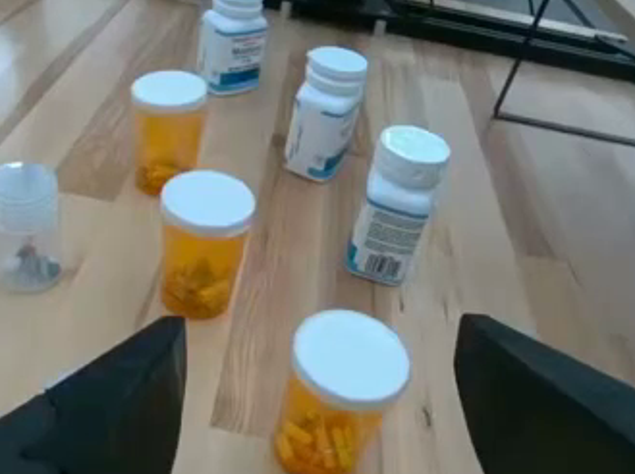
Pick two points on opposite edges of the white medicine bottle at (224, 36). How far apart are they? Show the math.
Physical size ≈ 5.4 cm
Endpoints: (199, 33), (266, 42)
Size in the image = √((266 − 199)² + (42 − 33)²) = 68 px
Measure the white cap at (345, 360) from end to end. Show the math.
Physical size ≈ 4.5 cm
Endpoints: (294, 360), (408, 360)
Size in the image = 408 − 294 = 114 px
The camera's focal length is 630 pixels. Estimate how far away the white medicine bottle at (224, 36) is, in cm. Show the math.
Distance from the camera = focal length × physical size / size in the image = 630 × 5.4 / 68 = 50.0 cm
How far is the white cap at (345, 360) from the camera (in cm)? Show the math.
Distance from the camera = focal length × physical size / size in the image = 630 × 4.5 / 114 = 24.9 cm
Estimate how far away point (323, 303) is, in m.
0.355
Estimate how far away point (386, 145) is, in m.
0.336
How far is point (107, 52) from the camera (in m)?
0.558
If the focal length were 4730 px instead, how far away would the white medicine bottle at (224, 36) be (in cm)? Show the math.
Distance from the camera = focal length × physical size / size in the image = 4730 × 5.4 / 68 = 375.6 cm
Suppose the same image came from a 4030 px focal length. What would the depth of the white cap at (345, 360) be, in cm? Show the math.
Distance from the camera = focal length × physical size / size in the image = 4030 × 4.5 / 114 = 159.1 cm
